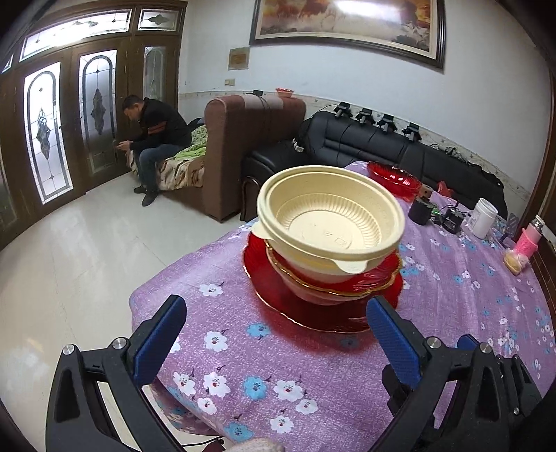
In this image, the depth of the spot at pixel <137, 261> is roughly 4.0 feet.
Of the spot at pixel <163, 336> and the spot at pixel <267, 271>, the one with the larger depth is the spot at pixel <267, 271>.
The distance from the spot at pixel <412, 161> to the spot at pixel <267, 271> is 5.0 feet.
